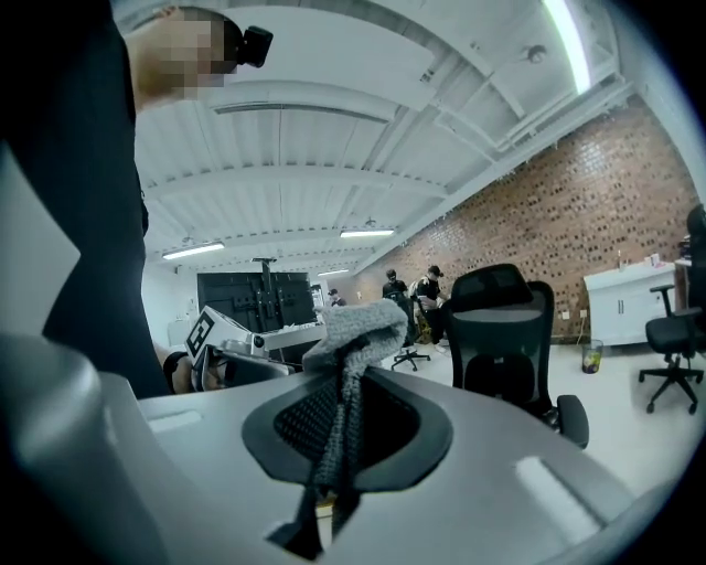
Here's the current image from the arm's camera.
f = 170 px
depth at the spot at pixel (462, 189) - 2393 millimeters
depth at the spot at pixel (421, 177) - 2384 millimeters
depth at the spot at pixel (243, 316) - 1373 millimeters
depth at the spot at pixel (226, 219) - 2292 millimeters
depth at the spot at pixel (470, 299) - 661 millimeters
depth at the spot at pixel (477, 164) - 2009 millimeters
